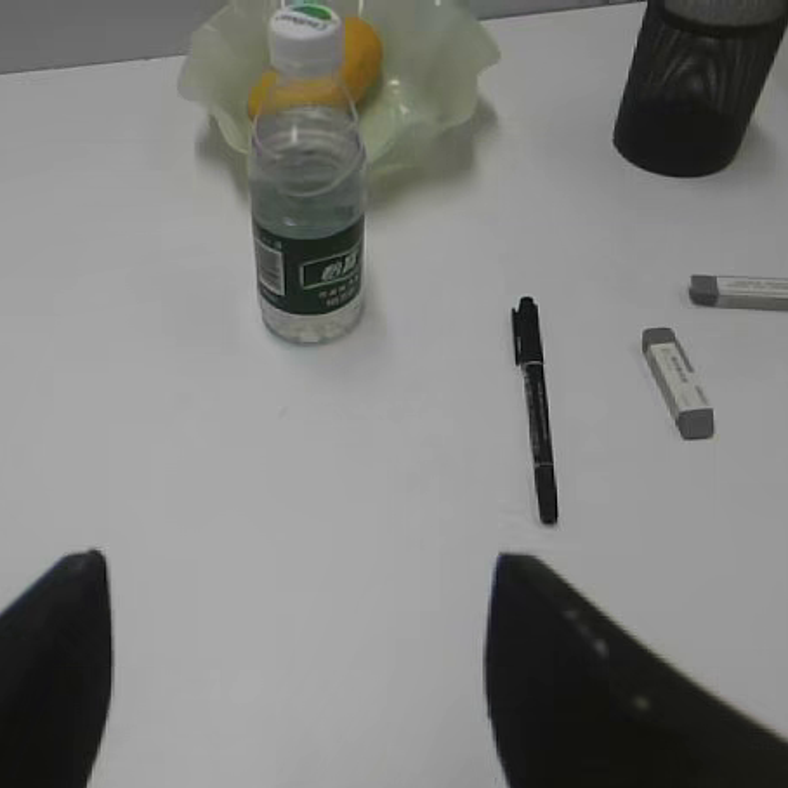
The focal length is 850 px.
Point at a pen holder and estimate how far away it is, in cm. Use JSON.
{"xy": [702, 85], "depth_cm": 50.4}
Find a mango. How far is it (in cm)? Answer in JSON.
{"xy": [361, 56], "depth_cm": 58.7}
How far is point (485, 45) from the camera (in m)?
0.560
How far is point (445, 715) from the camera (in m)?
0.342
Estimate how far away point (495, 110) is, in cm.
61.4
